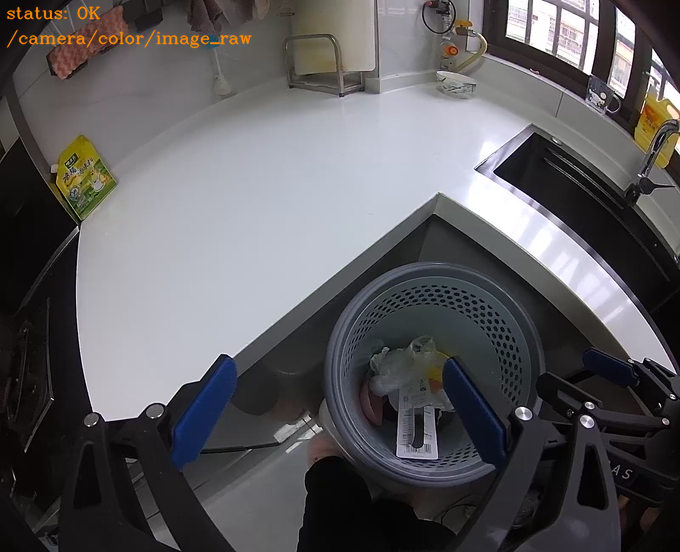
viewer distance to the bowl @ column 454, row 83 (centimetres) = 45.5
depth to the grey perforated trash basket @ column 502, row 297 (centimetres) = 28.5
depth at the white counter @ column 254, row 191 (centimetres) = 30.7
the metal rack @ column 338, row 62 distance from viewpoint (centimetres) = 41.5
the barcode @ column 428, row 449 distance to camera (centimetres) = 26.0
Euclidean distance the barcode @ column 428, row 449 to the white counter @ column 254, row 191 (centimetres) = 39.2
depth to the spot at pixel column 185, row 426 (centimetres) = 6.3
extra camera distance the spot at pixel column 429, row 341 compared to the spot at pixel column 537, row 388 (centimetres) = 31.5
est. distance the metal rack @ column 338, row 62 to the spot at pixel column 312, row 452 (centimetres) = 113.9
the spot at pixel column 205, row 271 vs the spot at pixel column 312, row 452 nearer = spot at pixel column 205, row 271
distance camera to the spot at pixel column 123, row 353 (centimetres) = 19.7
